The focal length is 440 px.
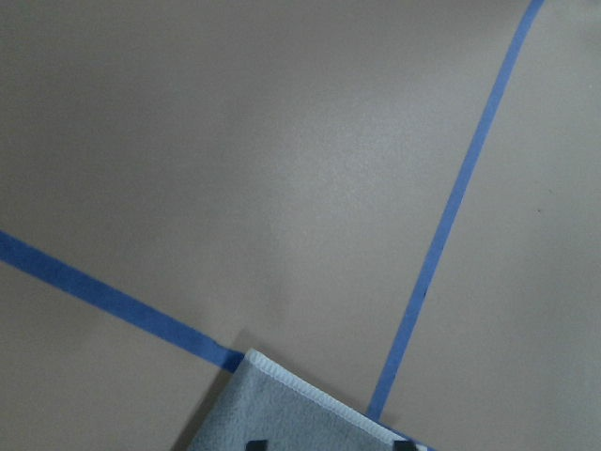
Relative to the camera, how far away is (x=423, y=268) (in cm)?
26.5

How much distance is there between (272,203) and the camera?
226 mm

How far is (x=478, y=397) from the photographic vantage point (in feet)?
0.906

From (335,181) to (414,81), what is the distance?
0.091 metres

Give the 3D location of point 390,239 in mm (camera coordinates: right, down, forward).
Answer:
(53, 7, 257)

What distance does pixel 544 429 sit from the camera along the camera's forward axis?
0.986ft

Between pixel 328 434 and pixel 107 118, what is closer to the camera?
pixel 107 118

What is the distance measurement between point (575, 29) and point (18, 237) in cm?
42.2

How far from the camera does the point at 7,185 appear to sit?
17.5 centimetres

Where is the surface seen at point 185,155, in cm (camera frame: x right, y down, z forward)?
(-5.5, -3.4, 20.8)

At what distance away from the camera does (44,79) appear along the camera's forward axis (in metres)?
0.184

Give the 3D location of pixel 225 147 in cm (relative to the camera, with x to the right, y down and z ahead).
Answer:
(-3.7, -4.0, 21.7)

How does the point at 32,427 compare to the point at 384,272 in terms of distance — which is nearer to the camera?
the point at 32,427

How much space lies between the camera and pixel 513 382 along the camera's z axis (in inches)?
11.47

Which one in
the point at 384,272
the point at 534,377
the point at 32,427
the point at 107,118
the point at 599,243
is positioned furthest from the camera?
the point at 599,243

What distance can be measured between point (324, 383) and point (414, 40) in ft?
0.710

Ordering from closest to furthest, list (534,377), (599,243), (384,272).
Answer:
(384,272) → (534,377) → (599,243)

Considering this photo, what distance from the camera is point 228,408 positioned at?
0.206m

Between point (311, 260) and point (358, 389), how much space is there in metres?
0.075

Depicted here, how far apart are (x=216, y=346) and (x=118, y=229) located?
0.070 metres

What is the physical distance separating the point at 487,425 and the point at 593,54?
31.5 centimetres

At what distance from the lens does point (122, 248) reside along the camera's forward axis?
19.2 cm

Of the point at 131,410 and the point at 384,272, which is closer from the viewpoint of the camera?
the point at 131,410
